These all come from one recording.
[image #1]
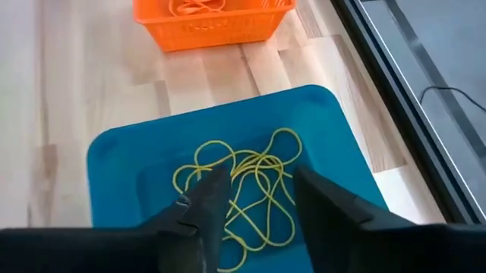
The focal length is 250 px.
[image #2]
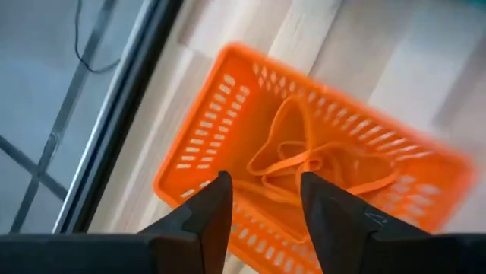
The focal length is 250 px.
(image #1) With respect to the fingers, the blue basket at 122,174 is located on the left.
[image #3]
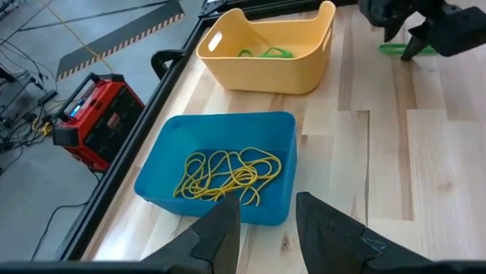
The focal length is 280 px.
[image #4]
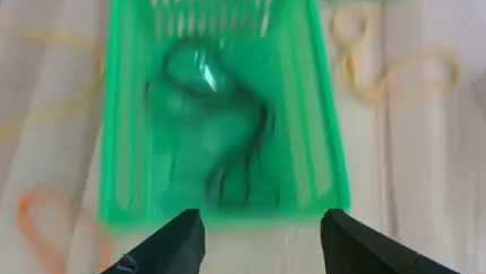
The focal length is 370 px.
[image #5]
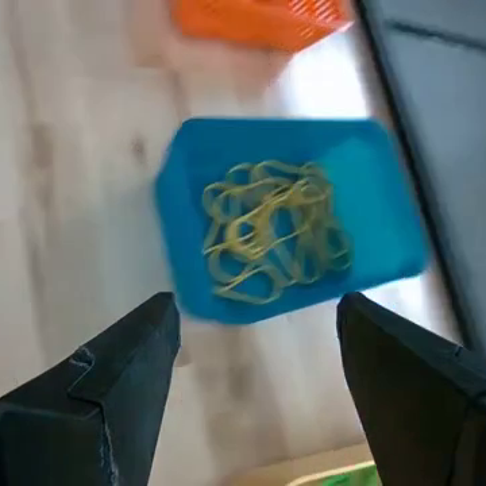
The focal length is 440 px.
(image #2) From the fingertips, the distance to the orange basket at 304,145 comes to 0.089 m.
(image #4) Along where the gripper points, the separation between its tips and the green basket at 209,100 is 0.142 m.
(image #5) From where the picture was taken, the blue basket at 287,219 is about 0.358 m away.
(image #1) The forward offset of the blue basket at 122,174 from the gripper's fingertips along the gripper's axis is 0.078 m.
